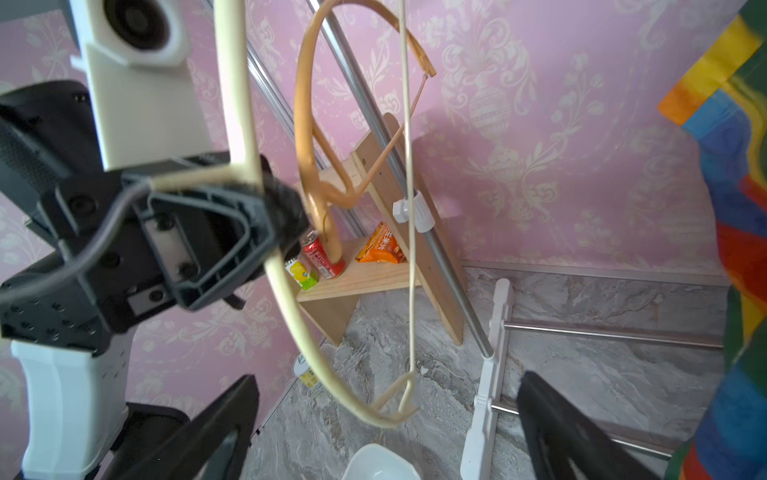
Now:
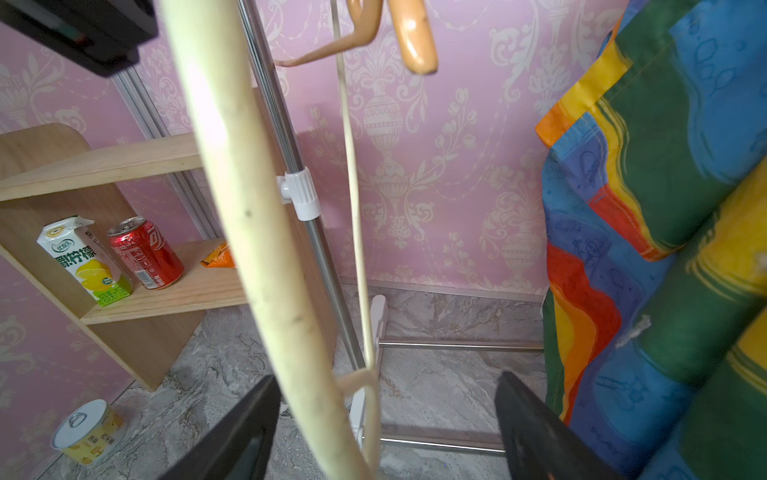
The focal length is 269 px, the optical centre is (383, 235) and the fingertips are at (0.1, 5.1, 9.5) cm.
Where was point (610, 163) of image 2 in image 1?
[752, 150]
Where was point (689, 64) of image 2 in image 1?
out of view
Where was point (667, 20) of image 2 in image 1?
out of view
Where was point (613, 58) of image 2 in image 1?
[741, 33]
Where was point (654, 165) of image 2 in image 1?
out of view
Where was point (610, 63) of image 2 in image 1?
[738, 38]
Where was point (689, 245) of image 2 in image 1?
out of view
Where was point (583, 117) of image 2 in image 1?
[715, 95]
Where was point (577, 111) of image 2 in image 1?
[706, 88]
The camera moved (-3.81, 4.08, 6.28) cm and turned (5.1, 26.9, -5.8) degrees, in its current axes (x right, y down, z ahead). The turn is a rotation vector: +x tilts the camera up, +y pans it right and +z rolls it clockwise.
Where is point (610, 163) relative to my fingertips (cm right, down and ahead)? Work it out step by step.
In image 1: (752, 150)
Lens distortion: small
Without the rotation = (752, 150) rotated by (-5.1, -26.9, 5.8) degrees = (521, 219)
Parallax in x = 521 - 610 = -89 px
Pixels from centre = 521 - 383 = 138 px
Depth = (focal length * move right - pixels from centre * move ahead) / parallax = (269 * (-3.81) - 138 * 6.28) / (-89) = (-1024.89 - 866.64) / (-89) = -1891.53 / (-89) = 21.3 cm
Right of the camera ≈ 18.0 cm
Down from the camera ≈ -5.3 cm
From the fingertips = (right, down, depth) - fingertips = (18.0, -5.3, 21.3) - (0.1, 5.1, 9.5) = (17.9, -10.4, 11.8) cm
If I closed now, would that point be between the fingertips? no
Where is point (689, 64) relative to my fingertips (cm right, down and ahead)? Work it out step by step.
In image 1: out of view, so can't triangulate
Depth by eye ≈ 15.0 cm
Right of the camera ≈ 17.1 cm
Down from the camera ≈ -8.9 cm
From the fingertips = (right, down, depth) - fingertips = (17.1, -8.9, 15.0) - (0.1, 5.1, 9.5) = (17.0, -14.0, 5.5) cm
If I closed now, would that point be between the fingertips? no
